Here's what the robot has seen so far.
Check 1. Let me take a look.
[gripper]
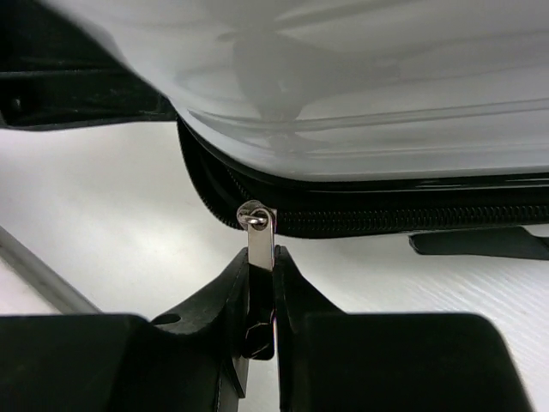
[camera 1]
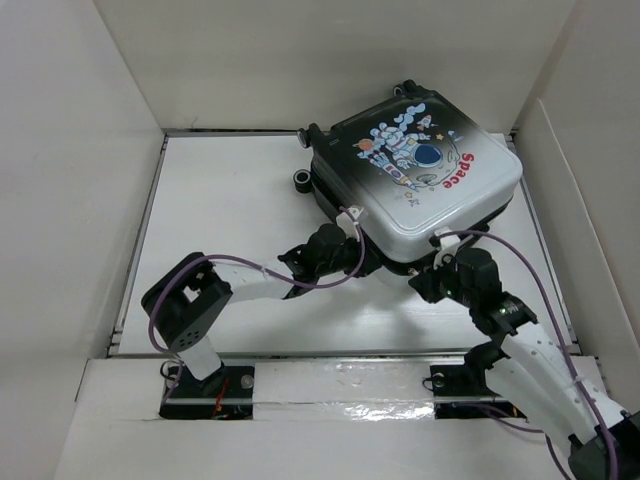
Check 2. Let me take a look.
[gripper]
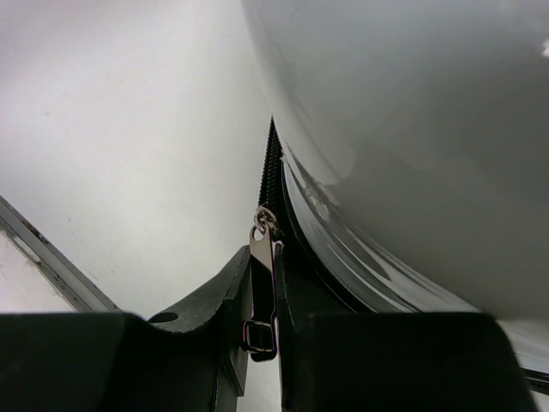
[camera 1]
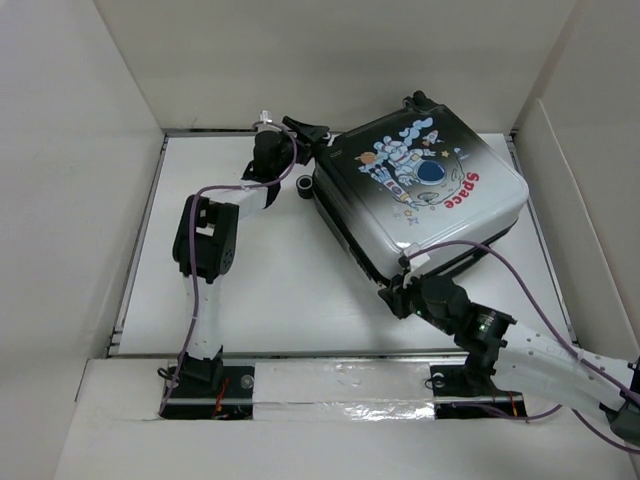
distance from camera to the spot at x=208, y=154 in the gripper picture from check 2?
roughly 11.6 inches

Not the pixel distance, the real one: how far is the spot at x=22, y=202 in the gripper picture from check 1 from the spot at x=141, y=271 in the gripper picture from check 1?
roughly 5.9 inches

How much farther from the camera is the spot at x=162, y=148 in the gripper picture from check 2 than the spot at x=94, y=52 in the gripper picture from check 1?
6.6 inches

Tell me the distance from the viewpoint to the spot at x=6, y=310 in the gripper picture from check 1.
roughly 12.2 inches

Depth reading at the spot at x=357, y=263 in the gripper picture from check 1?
roughly 9.3 inches

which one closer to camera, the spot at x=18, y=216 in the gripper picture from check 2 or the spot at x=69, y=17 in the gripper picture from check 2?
the spot at x=18, y=216 in the gripper picture from check 2

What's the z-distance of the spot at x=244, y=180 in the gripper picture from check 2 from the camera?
roughly 11.1 inches

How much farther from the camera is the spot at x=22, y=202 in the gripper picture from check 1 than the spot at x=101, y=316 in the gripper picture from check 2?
11.3 inches

